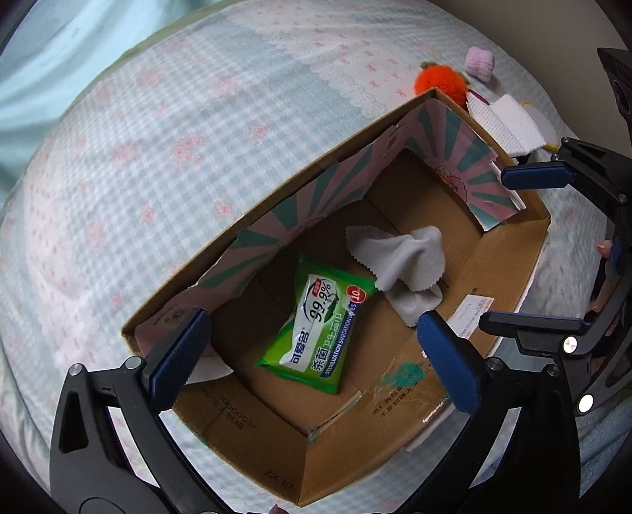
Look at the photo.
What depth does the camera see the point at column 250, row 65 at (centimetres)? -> Roughly 26.6 cm.
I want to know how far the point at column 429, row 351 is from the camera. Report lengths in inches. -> Roughly 3.8 in from the viewpoint.
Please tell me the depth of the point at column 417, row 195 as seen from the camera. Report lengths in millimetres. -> I'd say 244 mm.
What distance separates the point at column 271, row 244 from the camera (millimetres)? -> Close to 190 mm.
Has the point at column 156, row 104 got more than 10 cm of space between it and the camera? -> yes
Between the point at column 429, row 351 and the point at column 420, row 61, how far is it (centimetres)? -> Close to 42.9 cm.
